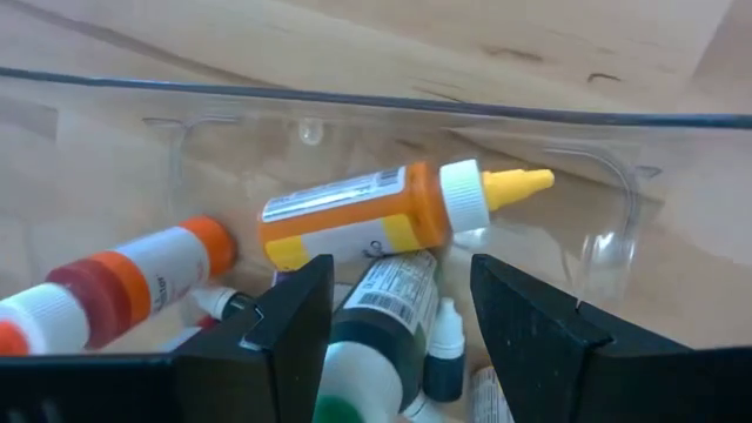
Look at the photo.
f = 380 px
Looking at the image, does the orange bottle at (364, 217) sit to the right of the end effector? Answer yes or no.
no
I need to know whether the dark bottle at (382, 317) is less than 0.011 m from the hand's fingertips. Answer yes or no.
no
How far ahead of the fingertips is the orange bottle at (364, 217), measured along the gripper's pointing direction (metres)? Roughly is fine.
0.04 m
